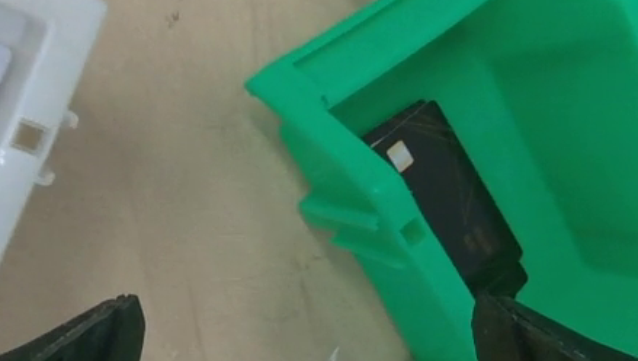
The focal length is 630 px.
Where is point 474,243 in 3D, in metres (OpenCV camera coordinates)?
(0.069, 0.028, 0.280)

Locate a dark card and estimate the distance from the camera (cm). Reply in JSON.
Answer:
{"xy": [449, 188], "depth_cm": 27.4}

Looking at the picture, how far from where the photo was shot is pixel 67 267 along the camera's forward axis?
0.216 metres

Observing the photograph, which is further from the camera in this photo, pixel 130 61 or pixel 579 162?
pixel 579 162

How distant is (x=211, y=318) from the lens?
23.9cm

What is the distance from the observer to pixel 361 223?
0.207 metres

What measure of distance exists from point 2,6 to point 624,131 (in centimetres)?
21.6

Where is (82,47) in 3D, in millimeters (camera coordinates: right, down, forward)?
(-53, -29, 138)

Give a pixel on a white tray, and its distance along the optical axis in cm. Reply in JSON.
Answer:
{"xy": [70, 25], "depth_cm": 13.8}

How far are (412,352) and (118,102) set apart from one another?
16.1 cm

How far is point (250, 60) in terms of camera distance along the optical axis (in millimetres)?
238

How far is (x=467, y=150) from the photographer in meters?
0.279

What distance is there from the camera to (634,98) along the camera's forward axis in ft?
0.753

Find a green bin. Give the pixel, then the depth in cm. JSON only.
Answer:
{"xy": [577, 69], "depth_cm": 24.2}

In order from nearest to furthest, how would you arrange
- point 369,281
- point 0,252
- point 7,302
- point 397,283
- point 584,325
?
point 0,252
point 7,302
point 397,283
point 369,281
point 584,325

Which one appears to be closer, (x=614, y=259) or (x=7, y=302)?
(x=7, y=302)

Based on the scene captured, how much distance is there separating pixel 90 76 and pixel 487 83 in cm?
16.7

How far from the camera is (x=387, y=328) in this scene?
0.272m

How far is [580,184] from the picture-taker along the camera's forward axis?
10.83 inches
